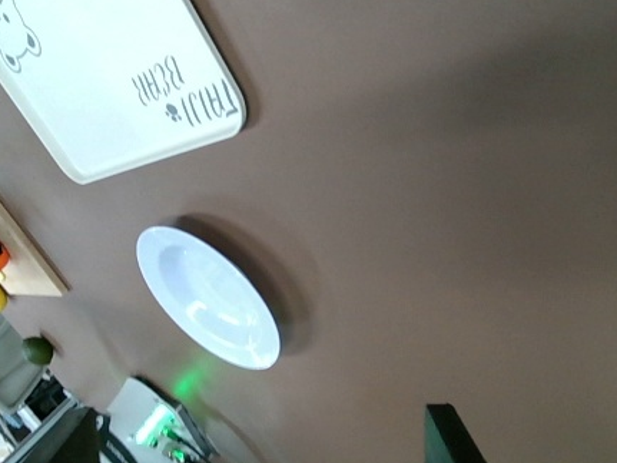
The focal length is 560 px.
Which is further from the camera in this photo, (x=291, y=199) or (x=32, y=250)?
(x=32, y=250)

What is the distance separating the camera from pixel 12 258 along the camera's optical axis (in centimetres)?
108.7

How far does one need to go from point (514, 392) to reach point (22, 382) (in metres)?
2.105

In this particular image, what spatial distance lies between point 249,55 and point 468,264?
0.788 feet

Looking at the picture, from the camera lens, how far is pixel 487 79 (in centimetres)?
33.9

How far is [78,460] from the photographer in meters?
0.136

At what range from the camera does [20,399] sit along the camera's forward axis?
2140 millimetres

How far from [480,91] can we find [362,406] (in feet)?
1.462

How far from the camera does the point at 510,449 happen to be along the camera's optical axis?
55.6cm

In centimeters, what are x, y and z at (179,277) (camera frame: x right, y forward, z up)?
(-16.6, 71.6, -5.9)

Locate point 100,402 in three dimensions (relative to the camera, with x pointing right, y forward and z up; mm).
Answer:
(-552, 1476, -453)

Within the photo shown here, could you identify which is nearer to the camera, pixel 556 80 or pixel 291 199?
pixel 556 80

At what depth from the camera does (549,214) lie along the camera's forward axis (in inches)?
14.65

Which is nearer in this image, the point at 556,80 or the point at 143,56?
the point at 556,80

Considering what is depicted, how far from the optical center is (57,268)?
1013mm

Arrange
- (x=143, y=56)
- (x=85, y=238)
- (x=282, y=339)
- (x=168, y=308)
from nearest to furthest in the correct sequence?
(x=143, y=56)
(x=282, y=339)
(x=168, y=308)
(x=85, y=238)

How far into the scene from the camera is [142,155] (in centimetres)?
60.8

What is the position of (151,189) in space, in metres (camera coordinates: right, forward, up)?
(-0.186, 0.651, 0.049)

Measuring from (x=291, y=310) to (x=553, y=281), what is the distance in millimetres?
308

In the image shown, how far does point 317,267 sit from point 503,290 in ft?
0.615

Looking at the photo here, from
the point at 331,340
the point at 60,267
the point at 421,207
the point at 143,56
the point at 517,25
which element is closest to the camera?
the point at 517,25

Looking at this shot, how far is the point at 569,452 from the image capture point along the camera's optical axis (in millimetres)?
508

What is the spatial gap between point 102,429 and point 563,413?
2.802 feet
